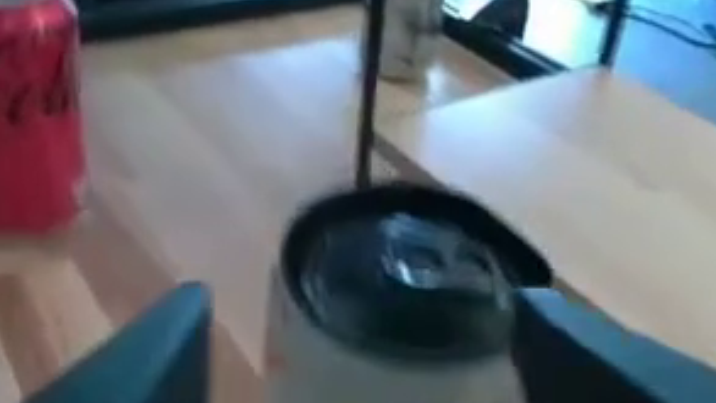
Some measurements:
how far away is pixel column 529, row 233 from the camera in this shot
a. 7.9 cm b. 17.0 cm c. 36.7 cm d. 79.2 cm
c
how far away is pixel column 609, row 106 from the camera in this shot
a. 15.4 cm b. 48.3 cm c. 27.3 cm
b
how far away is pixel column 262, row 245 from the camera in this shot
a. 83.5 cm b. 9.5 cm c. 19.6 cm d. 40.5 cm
d
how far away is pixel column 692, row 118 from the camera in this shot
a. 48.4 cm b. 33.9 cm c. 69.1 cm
a
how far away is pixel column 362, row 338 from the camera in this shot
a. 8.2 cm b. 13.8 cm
b
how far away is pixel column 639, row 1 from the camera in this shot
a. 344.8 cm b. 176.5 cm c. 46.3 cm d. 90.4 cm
a
